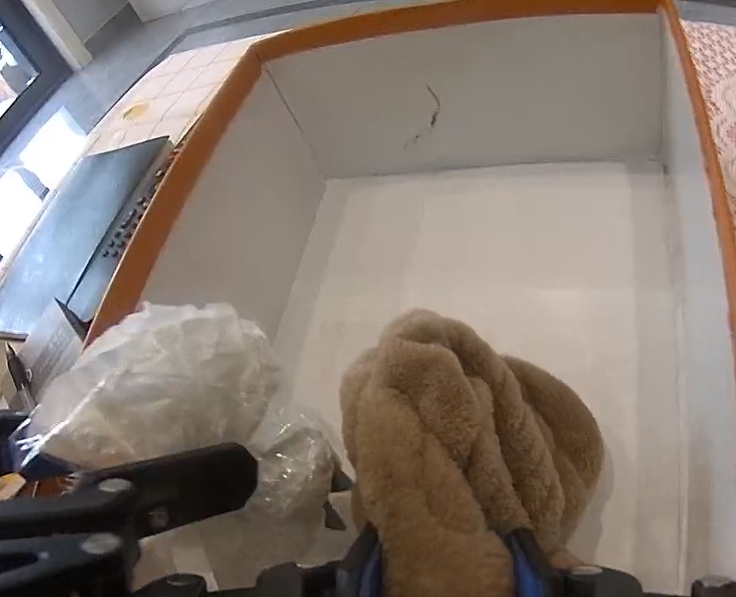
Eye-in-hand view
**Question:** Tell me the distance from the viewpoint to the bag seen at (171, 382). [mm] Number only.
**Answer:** 152

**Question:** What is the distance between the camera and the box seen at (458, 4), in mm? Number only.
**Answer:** 260

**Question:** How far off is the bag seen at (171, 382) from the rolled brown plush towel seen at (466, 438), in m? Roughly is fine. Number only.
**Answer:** 0.08

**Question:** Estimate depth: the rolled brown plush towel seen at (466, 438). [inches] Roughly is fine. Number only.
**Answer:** 5

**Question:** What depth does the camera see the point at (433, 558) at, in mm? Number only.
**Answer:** 110

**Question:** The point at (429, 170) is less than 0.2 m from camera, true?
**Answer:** No.

